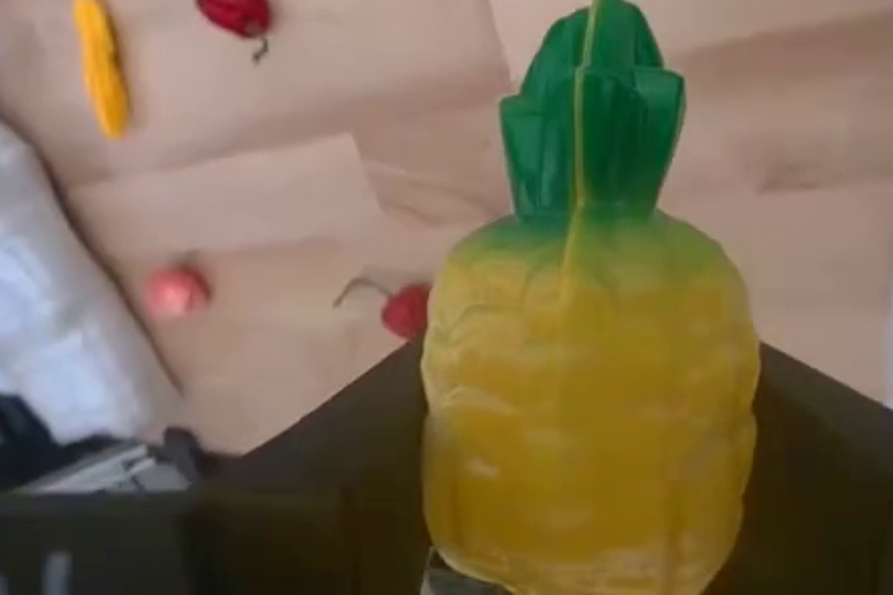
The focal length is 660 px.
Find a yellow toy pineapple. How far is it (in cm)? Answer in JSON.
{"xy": [586, 381], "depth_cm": 7.2}
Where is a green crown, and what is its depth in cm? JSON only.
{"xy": [586, 122], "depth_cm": 8.0}
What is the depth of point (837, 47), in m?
0.186
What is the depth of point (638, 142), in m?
0.082
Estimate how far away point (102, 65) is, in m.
0.305
